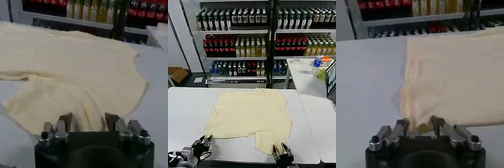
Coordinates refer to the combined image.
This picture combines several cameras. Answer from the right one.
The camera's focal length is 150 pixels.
the shirt @ (x=479, y=77) z distance from camera - 321 millimeters
the surface at (x=466, y=117) camera depth - 232 millimeters
farther target (the surface at (x=496, y=45), the surface at (x=408, y=115)) - The surface at (x=496, y=45)
